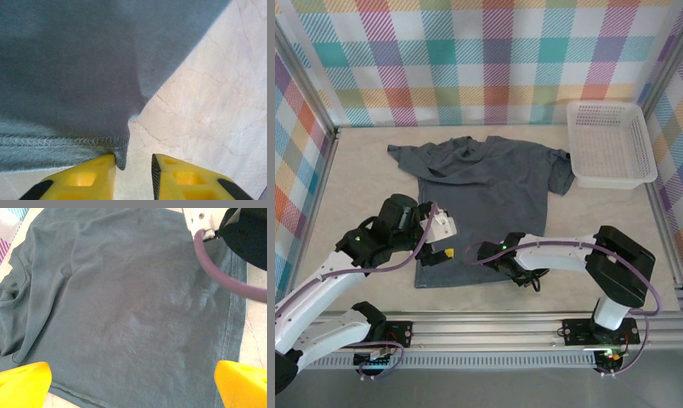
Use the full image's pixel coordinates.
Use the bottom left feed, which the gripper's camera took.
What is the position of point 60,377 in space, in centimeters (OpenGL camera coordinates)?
(-13.3, -12.9, -30.6)

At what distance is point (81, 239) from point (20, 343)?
0.915ft

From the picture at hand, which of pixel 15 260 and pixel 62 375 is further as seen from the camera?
pixel 15 260

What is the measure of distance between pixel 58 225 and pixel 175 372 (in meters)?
0.459

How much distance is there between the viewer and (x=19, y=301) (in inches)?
15.58

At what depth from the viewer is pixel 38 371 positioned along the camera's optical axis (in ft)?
0.271

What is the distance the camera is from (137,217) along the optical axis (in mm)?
356

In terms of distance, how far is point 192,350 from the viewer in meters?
0.243

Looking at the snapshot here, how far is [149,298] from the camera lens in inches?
11.42

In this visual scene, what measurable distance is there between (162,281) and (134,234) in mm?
130

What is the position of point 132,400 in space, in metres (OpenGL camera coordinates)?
(0.003, -0.142, -0.251)

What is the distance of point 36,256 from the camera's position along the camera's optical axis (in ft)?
1.389

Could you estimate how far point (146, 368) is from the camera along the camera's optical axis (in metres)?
0.258

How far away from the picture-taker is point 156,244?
1.045 ft

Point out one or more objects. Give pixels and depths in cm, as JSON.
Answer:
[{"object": "cloth", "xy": [125, 312], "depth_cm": 29.8}]

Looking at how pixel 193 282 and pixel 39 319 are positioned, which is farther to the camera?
pixel 39 319

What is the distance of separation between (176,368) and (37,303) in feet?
1.071

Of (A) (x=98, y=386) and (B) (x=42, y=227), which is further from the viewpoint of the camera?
(B) (x=42, y=227)
